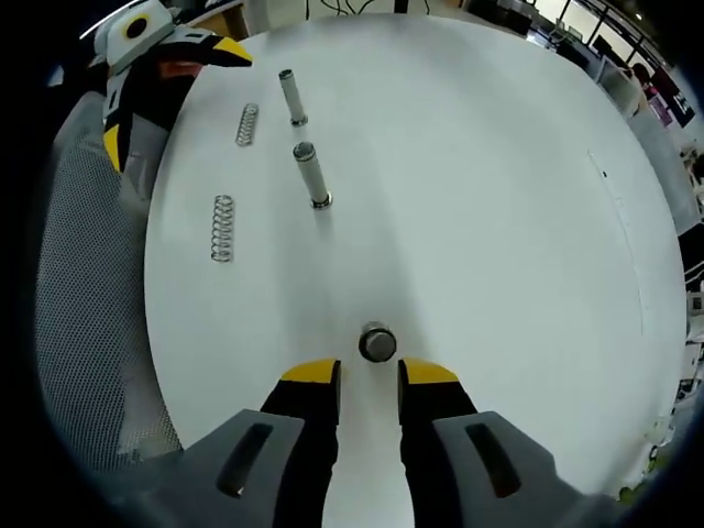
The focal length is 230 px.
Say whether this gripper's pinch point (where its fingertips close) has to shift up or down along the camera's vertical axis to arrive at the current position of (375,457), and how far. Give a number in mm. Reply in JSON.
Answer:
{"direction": "down", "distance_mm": 70}

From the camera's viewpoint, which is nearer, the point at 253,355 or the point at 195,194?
the point at 253,355

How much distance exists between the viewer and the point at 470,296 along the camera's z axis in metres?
0.14

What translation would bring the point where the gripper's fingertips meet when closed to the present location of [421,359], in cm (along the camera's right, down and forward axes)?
(3.3, -0.1, 0.5)

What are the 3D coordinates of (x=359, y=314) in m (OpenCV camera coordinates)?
(-0.001, 0.033, 0.141)

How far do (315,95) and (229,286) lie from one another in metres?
0.20

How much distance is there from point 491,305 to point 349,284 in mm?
98

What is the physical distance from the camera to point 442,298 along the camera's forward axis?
14.2cm

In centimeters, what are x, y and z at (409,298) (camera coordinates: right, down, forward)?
(3.1, 2.4, 14.3)

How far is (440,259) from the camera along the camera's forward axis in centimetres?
14.9

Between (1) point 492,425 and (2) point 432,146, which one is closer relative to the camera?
(1) point 492,425

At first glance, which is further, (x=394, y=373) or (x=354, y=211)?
(x=354, y=211)

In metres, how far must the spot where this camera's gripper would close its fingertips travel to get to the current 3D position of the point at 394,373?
0.02

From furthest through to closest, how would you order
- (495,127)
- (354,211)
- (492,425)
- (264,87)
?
(264,87) > (495,127) > (354,211) > (492,425)

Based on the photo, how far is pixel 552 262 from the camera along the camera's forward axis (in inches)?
5.79

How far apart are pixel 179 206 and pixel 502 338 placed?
11.45 inches

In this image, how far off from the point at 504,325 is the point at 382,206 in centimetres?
12.1

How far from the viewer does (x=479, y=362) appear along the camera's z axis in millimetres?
131

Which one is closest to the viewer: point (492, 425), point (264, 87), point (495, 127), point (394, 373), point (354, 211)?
point (492, 425)

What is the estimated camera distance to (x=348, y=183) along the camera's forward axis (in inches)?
6.49

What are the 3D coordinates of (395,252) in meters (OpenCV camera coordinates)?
(0.022, -0.005, 0.151)

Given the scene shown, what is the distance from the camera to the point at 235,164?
17.4 centimetres

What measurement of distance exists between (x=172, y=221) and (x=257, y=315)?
132 millimetres

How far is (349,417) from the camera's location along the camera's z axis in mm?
124

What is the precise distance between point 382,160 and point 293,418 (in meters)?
0.17

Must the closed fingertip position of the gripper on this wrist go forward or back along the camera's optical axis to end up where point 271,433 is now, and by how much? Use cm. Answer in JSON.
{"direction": "back", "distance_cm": 7.4}

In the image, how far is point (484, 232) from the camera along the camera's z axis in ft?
0.51
